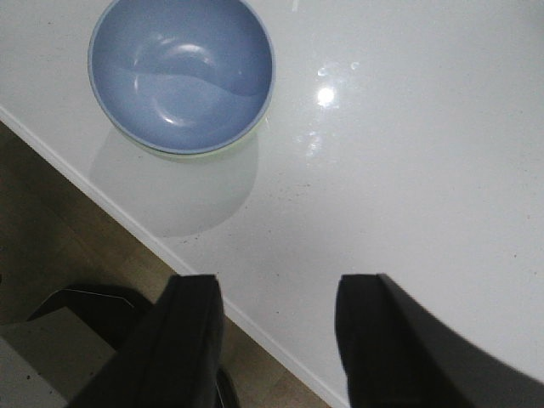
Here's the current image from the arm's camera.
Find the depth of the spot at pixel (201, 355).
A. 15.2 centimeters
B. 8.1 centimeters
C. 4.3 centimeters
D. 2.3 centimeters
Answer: B.
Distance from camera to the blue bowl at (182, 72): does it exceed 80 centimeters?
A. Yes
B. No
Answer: B.
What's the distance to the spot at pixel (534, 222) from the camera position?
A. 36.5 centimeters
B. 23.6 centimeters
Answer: A.
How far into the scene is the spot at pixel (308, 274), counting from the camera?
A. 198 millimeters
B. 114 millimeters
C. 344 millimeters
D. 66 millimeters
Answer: C.
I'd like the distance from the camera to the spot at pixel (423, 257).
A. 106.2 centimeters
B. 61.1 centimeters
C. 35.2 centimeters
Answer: C.
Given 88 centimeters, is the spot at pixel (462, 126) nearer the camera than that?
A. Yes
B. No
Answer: A.
